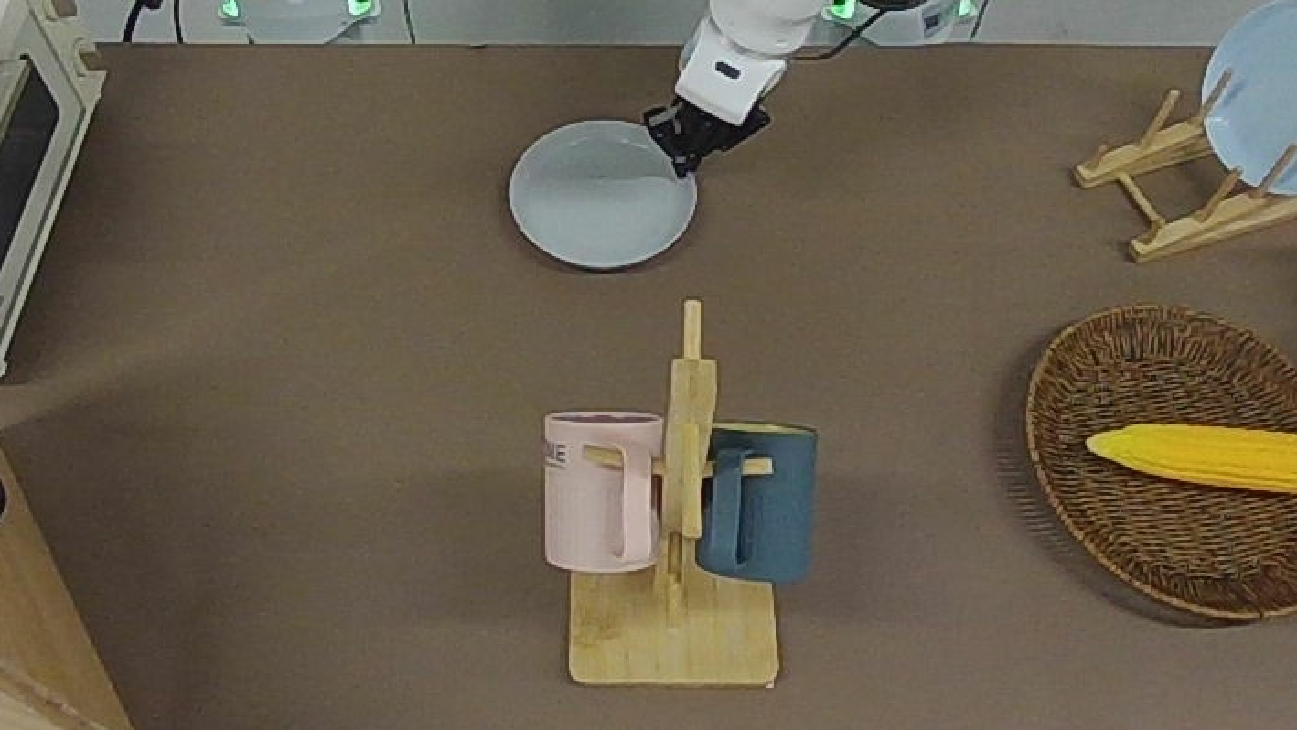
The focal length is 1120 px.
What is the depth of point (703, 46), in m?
0.939
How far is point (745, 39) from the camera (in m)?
0.920
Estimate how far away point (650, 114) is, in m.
1.047
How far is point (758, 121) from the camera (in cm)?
108.2
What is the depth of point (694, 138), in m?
1.060
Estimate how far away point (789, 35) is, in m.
0.923
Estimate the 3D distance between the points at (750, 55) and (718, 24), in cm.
3.8
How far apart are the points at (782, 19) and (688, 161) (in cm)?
24.2
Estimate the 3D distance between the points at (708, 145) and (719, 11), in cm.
19.0
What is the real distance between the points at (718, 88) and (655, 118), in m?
0.127
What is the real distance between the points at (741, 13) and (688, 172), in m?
0.250
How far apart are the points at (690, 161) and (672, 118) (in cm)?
8.8
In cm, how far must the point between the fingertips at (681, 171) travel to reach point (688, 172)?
1.3
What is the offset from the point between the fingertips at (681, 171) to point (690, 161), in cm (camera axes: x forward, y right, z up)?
-2.2, 0.8, 0.8
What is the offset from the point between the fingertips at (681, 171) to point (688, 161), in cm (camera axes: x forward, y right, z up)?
-3.1, 0.5, 0.7
